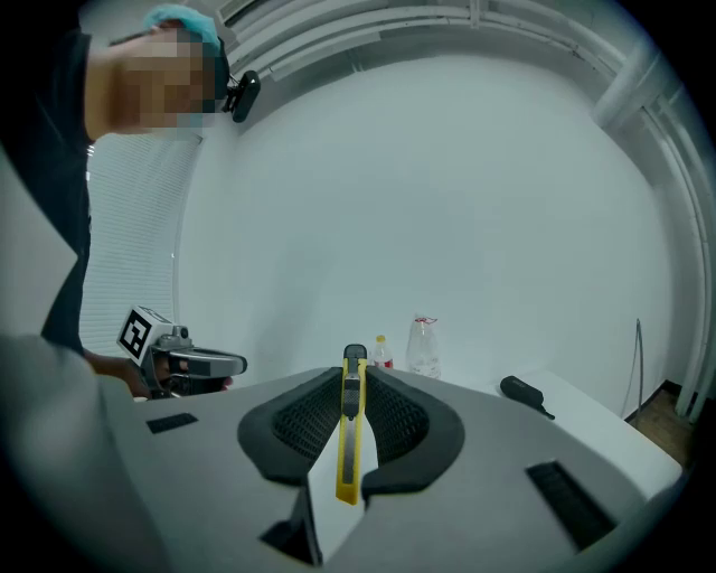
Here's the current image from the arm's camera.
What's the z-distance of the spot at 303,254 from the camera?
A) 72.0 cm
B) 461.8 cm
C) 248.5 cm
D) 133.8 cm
A) 72.0 cm
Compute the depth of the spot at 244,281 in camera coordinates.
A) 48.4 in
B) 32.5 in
B) 32.5 in
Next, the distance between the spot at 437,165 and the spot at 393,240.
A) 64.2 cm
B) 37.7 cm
B) 37.7 cm
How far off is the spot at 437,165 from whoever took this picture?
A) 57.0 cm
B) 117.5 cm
A) 57.0 cm
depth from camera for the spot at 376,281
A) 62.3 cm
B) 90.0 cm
A) 62.3 cm
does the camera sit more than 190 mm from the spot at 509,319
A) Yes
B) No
A) Yes
